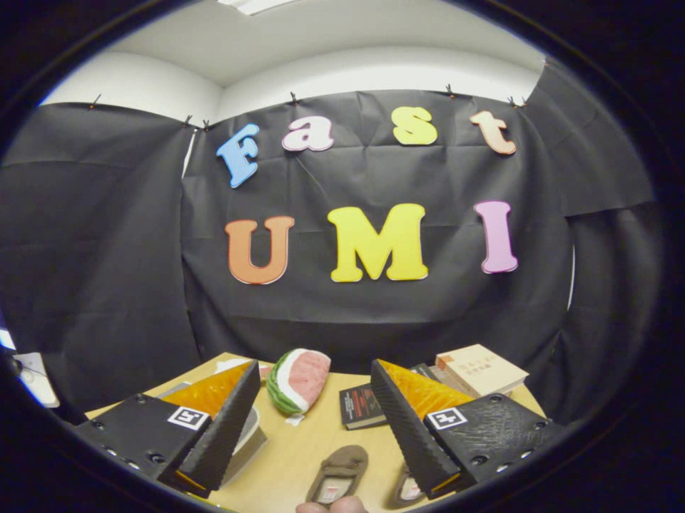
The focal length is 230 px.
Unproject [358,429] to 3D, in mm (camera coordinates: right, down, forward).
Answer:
(51, 472, 389)

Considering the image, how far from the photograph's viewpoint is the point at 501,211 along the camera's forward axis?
720 millimetres

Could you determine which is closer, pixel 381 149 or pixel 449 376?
pixel 449 376

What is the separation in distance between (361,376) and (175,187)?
133.1cm

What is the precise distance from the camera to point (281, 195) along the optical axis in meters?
0.896

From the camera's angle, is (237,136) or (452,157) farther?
(237,136)

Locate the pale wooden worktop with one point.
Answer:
(297, 456)

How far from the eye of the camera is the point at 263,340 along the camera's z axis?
0.856 metres

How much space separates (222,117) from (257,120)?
1.200ft

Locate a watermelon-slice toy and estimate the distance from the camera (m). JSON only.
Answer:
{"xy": [298, 380], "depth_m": 0.496}

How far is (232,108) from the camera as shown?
102.3 cm

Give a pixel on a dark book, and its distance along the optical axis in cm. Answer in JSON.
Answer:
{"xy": [361, 406], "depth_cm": 45.4}

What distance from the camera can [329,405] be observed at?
52.4 centimetres

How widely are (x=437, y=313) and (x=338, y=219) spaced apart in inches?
21.12

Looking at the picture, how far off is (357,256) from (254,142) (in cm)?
81.4

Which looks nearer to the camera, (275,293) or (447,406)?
(447,406)

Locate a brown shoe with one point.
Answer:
(337, 473)

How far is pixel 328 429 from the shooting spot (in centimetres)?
40.8

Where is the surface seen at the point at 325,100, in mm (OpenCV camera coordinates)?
(-65, -882, 874)

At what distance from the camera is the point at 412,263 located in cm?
79.1

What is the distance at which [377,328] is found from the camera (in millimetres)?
785
